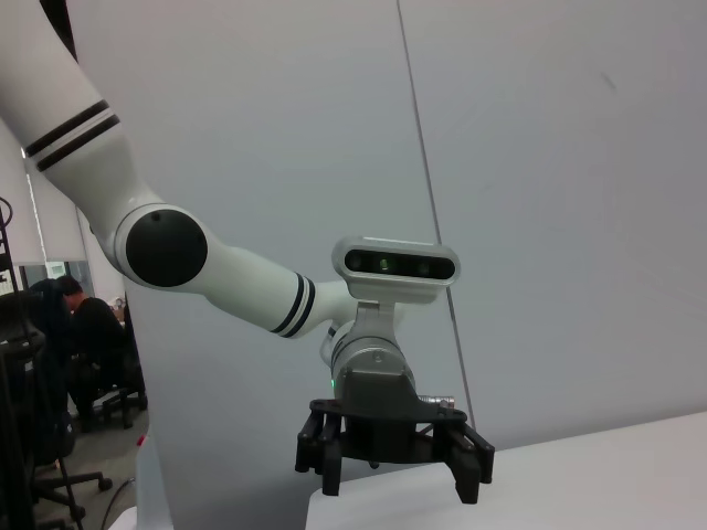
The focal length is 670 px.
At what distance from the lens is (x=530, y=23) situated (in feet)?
2.690

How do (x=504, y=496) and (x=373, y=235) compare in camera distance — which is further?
(x=373, y=235)

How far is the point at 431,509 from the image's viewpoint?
26.78 inches

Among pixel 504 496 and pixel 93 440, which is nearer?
pixel 504 496

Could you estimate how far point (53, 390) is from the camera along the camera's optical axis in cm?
316.1

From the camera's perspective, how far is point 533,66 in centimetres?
82.4

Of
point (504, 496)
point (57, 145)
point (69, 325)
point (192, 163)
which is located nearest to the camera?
point (57, 145)

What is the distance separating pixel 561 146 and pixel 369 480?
0.469m

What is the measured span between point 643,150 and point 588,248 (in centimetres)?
13.9

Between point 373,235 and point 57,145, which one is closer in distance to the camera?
point 57,145

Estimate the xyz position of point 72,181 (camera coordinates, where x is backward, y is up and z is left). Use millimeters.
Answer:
(-460, 58, 197)

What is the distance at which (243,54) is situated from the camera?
801 millimetres

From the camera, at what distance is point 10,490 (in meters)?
1.387

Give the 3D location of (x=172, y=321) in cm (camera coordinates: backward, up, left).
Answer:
(-81.2, -6.7, 22.8)

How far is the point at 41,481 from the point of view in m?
3.002

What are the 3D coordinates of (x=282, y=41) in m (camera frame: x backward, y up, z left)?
(-0.802, 0.269, 0.094)

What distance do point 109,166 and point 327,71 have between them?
40.3 cm

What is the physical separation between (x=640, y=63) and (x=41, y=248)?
14.708 feet

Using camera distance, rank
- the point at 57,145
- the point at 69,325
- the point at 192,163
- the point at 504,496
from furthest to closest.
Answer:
1. the point at 69,325
2. the point at 192,163
3. the point at 504,496
4. the point at 57,145

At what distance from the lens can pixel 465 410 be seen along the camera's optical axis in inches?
33.07

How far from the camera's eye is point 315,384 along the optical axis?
32.47 inches

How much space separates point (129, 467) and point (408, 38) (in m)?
3.034

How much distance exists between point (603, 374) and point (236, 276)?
1.750 ft
